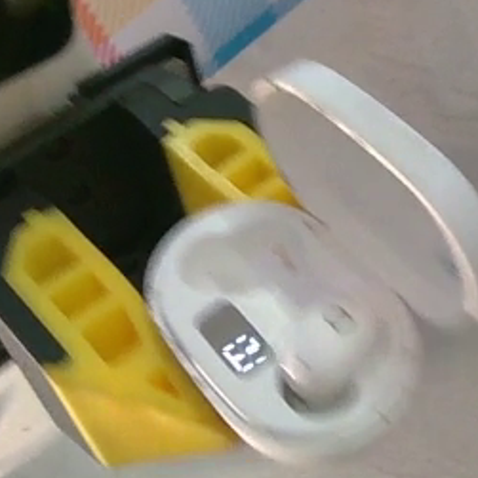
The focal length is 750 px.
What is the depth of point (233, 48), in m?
0.821
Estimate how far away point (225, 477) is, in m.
0.435
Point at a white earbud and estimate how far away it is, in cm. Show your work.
Location: (328, 347)
Opposite edges: (294, 332), (357, 368)
Size in pixels = √((357 - 294)² + (368 - 332)²) = 73 px
Real size ≈ 1.3 cm
Distance = focal length × real size / size in pixels = 750 × 1.3 / 73 = 13.4 cm
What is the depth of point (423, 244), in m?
0.124
